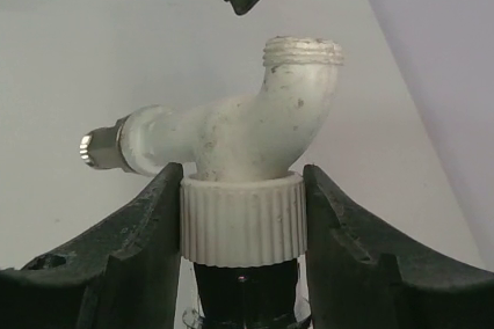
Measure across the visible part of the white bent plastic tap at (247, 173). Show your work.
Physical size ≈ 4.7 cm
Edges: (212, 105), (291, 258)
Size in the image = sqrt((291 - 212)^2 + (258 - 105)^2) = 172 px
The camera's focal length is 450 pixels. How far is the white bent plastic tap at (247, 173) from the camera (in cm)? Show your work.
Depth = focal length * physical size / size in the image = 450 * 4.7 / 172 = 12.3 cm
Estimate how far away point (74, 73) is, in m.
0.438
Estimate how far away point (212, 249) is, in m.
0.117
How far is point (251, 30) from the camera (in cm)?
62.0
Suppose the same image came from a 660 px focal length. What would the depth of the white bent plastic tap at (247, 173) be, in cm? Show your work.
Depth = focal length * physical size / size in the image = 660 * 4.7 / 172 = 18.0 cm
